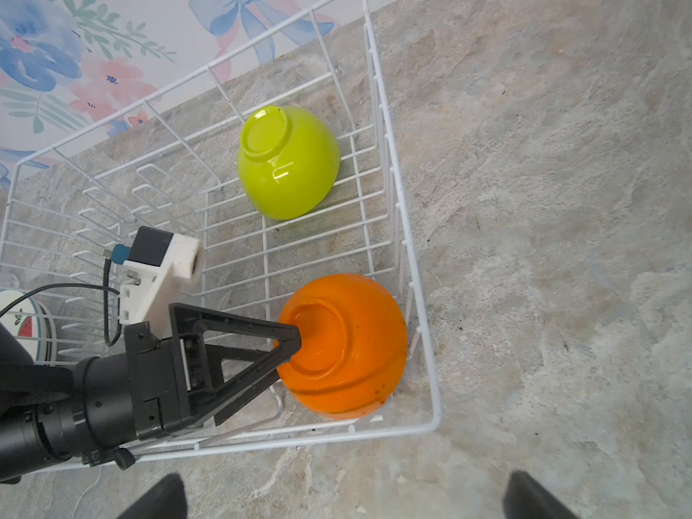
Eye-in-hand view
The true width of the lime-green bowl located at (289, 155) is 97 millimetres.
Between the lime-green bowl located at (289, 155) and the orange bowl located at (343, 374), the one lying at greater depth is the lime-green bowl.
